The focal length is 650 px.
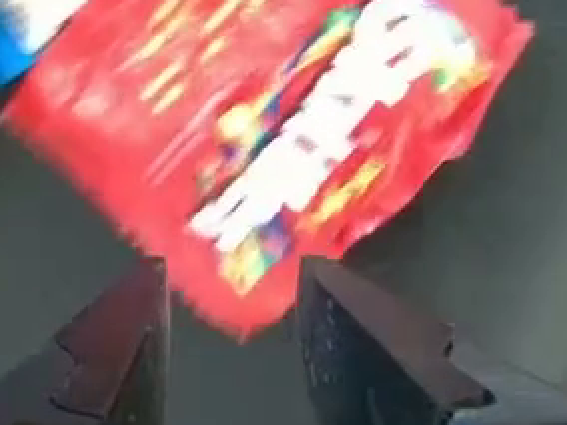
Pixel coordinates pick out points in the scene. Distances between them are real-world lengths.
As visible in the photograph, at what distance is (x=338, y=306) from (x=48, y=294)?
0.293 ft

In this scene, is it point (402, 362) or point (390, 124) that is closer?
point (402, 362)

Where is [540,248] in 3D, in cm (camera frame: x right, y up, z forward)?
(5.9, -0.8, 16.3)

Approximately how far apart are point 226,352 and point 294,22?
0.276 ft

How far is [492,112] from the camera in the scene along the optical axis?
14.8 centimetres

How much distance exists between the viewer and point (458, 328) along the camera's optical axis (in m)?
0.17

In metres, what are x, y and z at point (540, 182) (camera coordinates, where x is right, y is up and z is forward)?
(0.057, 0.007, 0.157)

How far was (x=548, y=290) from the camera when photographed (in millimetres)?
169

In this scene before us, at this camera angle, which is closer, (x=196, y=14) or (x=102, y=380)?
(x=102, y=380)

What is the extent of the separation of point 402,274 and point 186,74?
0.07 metres

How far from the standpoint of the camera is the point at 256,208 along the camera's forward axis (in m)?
0.13

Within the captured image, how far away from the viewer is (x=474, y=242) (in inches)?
6.31

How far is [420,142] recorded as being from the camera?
0.403ft

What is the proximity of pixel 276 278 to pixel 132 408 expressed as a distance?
0.230 feet

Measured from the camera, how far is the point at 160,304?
0.08 metres

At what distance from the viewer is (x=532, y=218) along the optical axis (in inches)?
6.30

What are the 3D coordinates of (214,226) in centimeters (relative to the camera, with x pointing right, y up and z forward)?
(-1.4, -0.3, 13.2)

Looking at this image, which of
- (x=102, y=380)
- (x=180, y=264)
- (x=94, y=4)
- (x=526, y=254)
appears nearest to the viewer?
(x=102, y=380)

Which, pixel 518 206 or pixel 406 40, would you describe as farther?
pixel 518 206

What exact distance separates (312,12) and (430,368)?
0.225 feet

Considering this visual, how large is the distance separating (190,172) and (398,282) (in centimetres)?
6.1

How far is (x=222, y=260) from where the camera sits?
0.14m

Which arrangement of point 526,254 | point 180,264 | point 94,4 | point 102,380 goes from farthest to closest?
point 526,254
point 180,264
point 94,4
point 102,380
